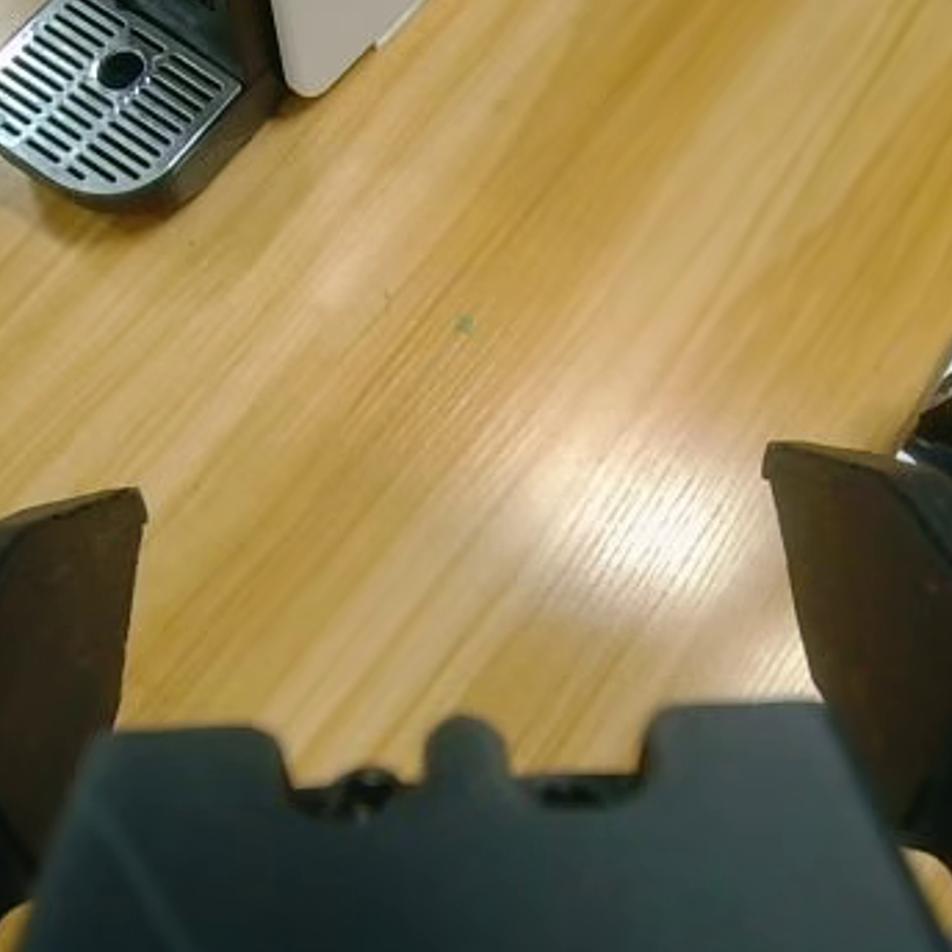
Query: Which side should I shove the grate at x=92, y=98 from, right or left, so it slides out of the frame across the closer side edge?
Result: right
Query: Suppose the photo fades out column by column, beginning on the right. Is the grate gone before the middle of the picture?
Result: no
